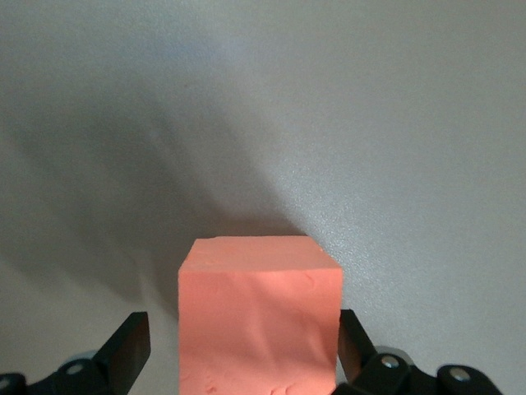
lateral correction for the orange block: right 0.009 m
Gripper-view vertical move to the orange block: up
